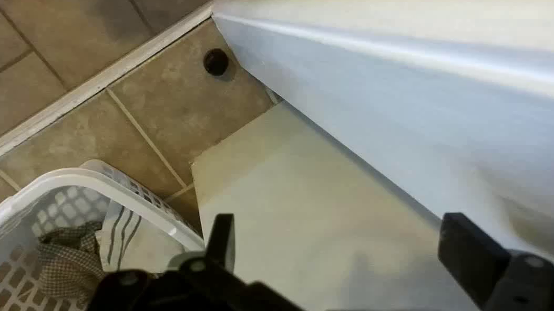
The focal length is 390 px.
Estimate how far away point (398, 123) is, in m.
0.21
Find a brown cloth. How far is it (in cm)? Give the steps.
Location: (72, 272)
Edges: (69, 227), (73, 298)
Apparent size = √((73 - 69)² + (298 - 227)²) = 71 px
Physical size ≈ 16.4 cm
Distance = focal length · physical size / apparent size = 390 · 16.4 / 71 = 90.1 cm
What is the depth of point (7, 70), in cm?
110.4
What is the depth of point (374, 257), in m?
0.41
